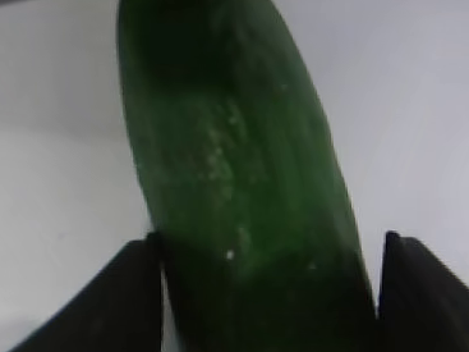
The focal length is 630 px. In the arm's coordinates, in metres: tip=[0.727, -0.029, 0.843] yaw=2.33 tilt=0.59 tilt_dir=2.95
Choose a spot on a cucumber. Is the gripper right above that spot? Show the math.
Cucumber: pixel (234, 206)
Where the gripper would land: (269, 274)
Offset right in the image ≈ -0.012 m
Offset up in the image ≈ 0.017 m
Image right, in the arm's axes = (cos(yaw), sin(yaw)) = (cos(2.33), sin(2.33)) = (-0.688, 0.725)
Image up, in the arm's axes = (-sin(yaw), cos(yaw)) = (-0.725, -0.688)
Move = offset right × image right + offset up × image up = -0.012 × (-0.688, 0.725) + 0.017 × (-0.725, -0.688) = (-0.004, -0.020) m
Target = tip + move = (0.727, -0.029) + (-0.004, -0.020) = (0.723, -0.049) m
Distance to move = √((-0.004)² + (-0.020)²) = 0.02040 m
Lined up (within 0.02 m)? 0.02040 ≥ 0.02, so no
